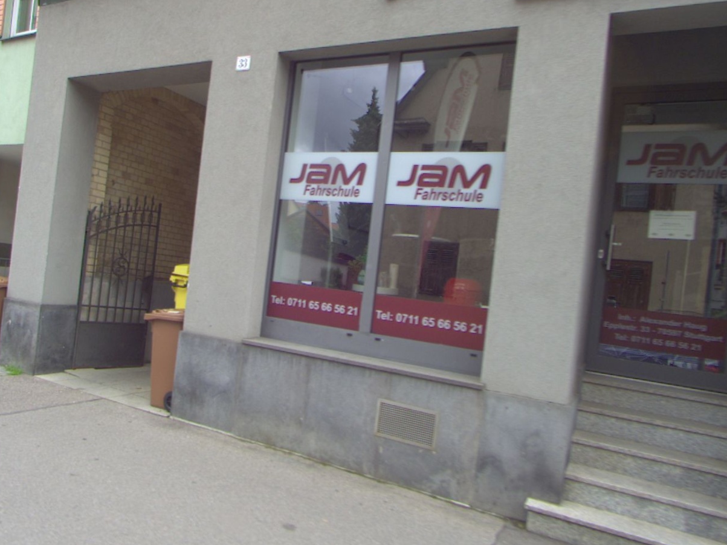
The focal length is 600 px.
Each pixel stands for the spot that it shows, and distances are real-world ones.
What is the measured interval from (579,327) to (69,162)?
5.29 m

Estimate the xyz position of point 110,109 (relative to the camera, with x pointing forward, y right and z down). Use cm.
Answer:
(675, -300, -187)

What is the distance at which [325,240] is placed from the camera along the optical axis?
6.79m

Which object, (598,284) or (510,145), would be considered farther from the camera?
(598,284)

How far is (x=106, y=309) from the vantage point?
22.6ft

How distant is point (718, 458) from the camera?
4.31 m

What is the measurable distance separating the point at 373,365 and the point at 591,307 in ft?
6.07

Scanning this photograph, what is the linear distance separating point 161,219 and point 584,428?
5.61 metres

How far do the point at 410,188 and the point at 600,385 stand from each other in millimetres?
2075

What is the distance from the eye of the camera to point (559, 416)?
4007 millimetres

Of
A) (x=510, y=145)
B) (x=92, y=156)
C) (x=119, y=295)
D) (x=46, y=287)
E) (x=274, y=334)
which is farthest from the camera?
(x=119, y=295)

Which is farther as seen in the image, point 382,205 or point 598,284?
point 598,284

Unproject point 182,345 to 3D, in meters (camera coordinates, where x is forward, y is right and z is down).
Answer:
(5.19, -1.63, 0.63)

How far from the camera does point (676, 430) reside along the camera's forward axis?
4469mm

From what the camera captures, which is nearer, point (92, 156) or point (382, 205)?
point (382, 205)

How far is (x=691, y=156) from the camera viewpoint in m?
5.04

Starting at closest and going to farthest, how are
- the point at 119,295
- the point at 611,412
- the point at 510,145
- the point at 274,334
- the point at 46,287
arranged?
1. the point at 510,145
2. the point at 611,412
3. the point at 274,334
4. the point at 46,287
5. the point at 119,295

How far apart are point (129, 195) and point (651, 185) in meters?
5.74

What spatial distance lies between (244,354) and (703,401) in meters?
3.47

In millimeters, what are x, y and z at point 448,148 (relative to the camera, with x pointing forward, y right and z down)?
(5300, 711, -1024)

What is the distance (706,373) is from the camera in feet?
16.0

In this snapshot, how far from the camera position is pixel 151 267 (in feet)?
25.7

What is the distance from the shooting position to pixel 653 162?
512cm
